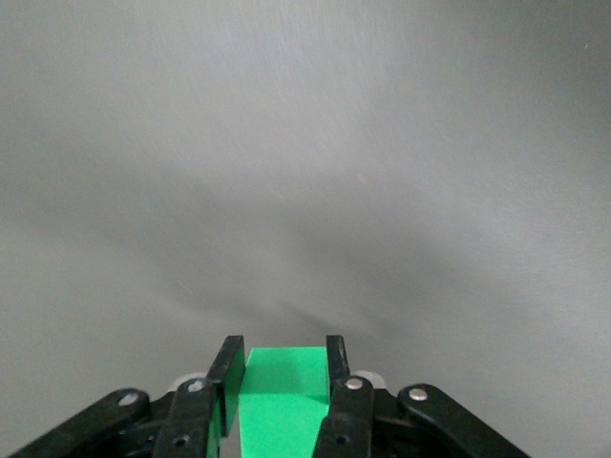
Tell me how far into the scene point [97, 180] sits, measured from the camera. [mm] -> 227 mm from the camera.
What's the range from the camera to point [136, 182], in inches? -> Roughly 8.9 in from the viewpoint.
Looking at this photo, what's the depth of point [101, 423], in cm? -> Roughly 9.8 cm from the viewpoint.
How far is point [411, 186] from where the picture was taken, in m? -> Roughly 0.213 m.
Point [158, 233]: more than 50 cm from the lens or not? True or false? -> False.
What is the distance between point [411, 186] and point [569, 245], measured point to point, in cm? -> Roughly 10.4 cm.
